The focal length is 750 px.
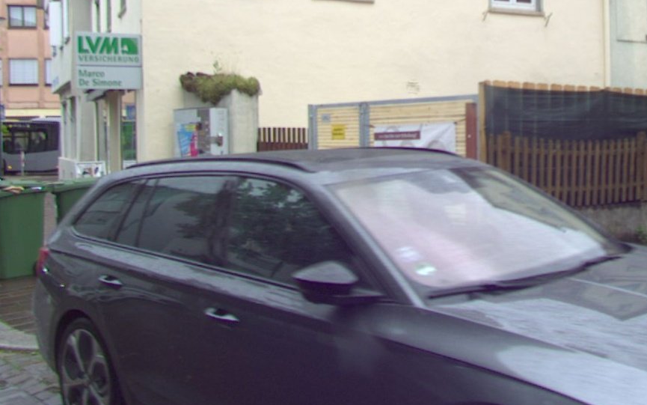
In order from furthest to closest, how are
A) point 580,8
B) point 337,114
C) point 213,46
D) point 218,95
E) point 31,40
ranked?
point 31,40 > point 580,8 > point 213,46 > point 218,95 > point 337,114

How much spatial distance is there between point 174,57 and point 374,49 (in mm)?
3497

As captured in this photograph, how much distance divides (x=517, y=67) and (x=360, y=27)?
346 cm

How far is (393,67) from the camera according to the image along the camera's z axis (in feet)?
44.6

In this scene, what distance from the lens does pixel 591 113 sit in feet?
29.6

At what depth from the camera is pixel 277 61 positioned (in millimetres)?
12898

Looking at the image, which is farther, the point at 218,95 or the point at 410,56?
the point at 410,56

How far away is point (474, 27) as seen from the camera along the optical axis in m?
14.1

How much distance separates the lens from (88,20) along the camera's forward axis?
2265 centimetres

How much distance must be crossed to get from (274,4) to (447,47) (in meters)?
3.42

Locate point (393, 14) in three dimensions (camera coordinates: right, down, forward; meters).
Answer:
(1.28, -3.37, 13.52)

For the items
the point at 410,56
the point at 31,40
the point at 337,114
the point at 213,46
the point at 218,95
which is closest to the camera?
the point at 337,114

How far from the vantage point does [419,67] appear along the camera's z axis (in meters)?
13.8

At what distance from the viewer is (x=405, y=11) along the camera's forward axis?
13.6 m

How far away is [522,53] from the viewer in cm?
1453

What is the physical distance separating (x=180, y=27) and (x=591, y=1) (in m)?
8.51

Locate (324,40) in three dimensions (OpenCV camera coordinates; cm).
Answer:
(4, -278, 1313)

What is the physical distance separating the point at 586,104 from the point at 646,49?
802 centimetres

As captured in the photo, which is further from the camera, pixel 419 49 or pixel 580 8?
pixel 580 8

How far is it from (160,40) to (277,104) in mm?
2137

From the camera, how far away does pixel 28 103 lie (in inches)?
1866

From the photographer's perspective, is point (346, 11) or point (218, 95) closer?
point (218, 95)

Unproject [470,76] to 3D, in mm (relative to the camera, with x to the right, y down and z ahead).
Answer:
(2873, -2370, 14160)
